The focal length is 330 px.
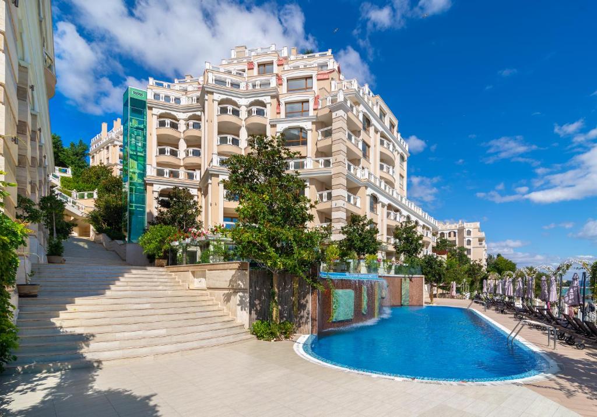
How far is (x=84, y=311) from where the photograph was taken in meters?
10.9

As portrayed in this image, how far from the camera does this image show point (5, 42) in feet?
28.1

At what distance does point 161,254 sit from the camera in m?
20.9

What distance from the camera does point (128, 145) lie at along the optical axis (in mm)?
31281

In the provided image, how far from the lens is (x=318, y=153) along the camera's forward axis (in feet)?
101

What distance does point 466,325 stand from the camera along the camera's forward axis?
63.8 ft

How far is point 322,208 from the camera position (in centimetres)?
2828

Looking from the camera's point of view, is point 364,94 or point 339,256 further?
point 364,94

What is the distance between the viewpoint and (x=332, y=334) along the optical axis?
1555 cm

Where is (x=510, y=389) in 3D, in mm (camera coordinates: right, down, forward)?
(4654, 3963, 7309)

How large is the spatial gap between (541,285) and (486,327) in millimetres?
5746

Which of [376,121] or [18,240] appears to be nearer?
[18,240]

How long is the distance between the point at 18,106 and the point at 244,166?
318 inches

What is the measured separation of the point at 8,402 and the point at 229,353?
17.5 ft

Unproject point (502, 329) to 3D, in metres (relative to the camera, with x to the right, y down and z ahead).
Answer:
(10.21, 6.03, 16.67)

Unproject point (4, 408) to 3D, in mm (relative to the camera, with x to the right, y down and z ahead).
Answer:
(-5286, 3596, 5992)

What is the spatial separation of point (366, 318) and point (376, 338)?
5.33 meters

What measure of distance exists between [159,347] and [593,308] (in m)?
19.4

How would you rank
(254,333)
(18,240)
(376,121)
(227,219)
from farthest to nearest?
(376,121) > (227,219) > (254,333) > (18,240)

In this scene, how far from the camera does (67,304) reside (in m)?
11.1

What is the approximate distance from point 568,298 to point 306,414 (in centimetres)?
1545

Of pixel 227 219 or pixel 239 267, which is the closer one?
pixel 239 267

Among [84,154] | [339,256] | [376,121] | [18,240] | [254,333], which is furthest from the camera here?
[84,154]
